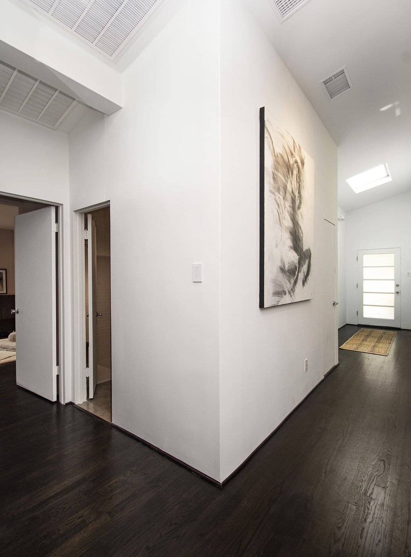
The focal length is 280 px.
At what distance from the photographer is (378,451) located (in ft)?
7.13

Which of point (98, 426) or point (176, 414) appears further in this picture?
point (98, 426)

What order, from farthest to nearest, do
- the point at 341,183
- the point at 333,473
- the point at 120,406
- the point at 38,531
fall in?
the point at 341,183 → the point at 120,406 → the point at 333,473 → the point at 38,531

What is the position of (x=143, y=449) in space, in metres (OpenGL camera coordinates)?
(-0.47, -1.30, -2.14)

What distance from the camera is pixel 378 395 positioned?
10.5 feet

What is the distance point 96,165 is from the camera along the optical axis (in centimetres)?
269

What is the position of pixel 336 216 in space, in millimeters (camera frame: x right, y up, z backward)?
(1989, 944, -4301)

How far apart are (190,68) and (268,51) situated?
0.83 metres

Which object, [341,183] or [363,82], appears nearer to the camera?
[363,82]

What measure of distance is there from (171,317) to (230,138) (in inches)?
49.5

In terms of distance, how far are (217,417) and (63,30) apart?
282 centimetres

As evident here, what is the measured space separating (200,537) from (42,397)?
2.45 meters

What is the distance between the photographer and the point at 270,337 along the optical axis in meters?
2.28

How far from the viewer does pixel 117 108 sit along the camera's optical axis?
2418 millimetres

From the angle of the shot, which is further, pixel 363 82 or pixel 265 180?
pixel 363 82

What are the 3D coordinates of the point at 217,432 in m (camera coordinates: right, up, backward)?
(0.07, -0.95, -1.74)

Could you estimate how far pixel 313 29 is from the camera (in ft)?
7.29

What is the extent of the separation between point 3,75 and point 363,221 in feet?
26.9

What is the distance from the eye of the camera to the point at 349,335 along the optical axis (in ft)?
21.7

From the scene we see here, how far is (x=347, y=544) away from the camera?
4.60 ft

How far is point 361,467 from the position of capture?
6.52 feet

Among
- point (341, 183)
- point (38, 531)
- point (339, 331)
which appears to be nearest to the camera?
point (38, 531)

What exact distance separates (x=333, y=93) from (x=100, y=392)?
4227 mm
